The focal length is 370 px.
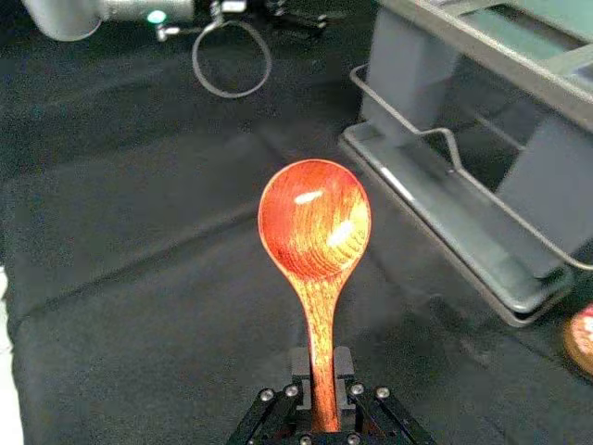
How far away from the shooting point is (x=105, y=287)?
0.904ft

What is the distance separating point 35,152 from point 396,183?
1.158 ft

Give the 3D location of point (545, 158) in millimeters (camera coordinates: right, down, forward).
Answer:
(145, -38, 211)

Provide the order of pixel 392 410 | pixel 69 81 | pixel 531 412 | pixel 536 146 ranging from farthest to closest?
1. pixel 69 81
2. pixel 531 412
3. pixel 536 146
4. pixel 392 410

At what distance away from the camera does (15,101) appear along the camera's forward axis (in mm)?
406

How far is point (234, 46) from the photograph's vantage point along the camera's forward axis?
50.6cm

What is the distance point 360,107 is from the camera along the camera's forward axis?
43.4cm

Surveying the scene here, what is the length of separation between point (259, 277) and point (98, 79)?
340 millimetres

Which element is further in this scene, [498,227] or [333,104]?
[333,104]

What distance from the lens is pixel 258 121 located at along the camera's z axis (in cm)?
41.0

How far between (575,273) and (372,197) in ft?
0.588

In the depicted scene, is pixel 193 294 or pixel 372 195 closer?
pixel 193 294

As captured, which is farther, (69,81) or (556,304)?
(69,81)

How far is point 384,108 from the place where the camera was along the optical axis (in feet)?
1.039

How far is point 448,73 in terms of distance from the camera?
28.3 cm

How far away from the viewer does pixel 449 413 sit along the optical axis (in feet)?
0.763

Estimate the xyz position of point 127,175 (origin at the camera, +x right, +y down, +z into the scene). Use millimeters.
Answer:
(-161, -45, 346)

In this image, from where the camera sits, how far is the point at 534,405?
23.7 centimetres

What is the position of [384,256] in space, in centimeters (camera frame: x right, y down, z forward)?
(7.4, 2.8, 30.4)

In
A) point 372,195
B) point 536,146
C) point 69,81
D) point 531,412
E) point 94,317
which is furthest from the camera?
point 69,81

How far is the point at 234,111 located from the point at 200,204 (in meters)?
0.144

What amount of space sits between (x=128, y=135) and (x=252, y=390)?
28.8 centimetres

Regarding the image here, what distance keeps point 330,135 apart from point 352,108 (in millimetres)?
58
